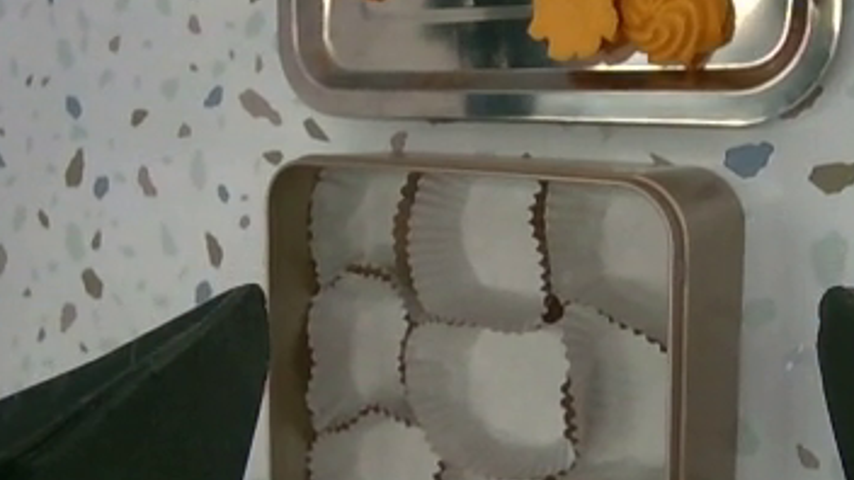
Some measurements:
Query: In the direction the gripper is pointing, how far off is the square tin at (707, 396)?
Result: 73 millimeters
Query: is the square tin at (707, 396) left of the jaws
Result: nope
